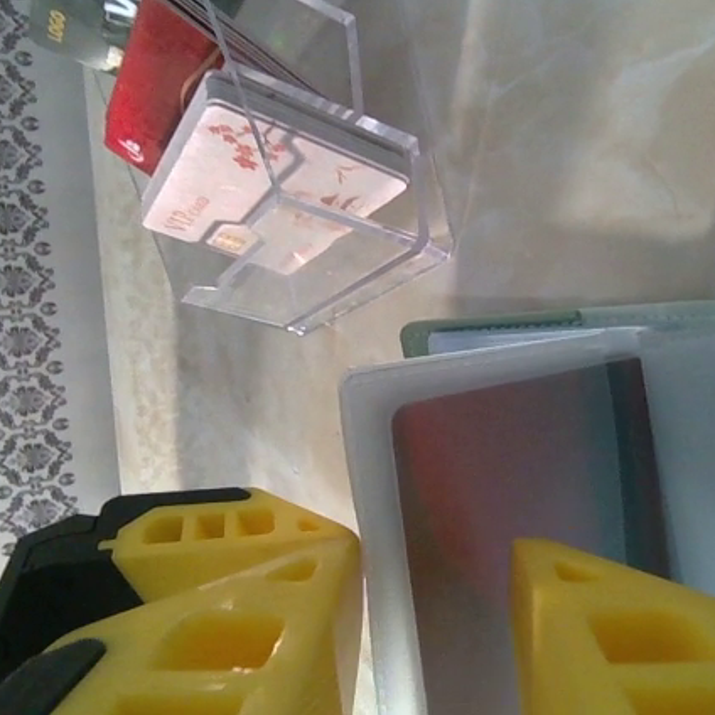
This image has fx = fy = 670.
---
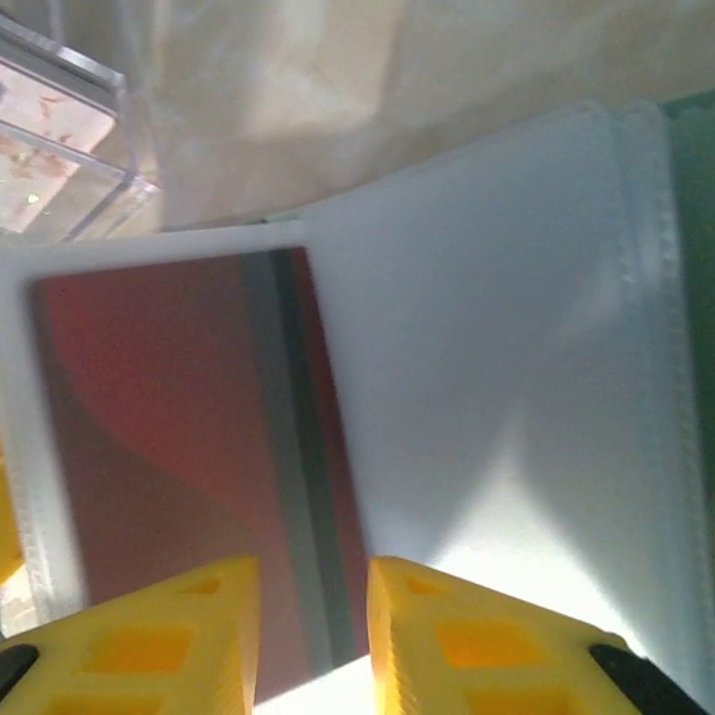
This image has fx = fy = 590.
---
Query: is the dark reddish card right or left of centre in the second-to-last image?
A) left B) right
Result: B)
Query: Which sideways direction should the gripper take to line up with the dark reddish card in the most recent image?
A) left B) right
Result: A)
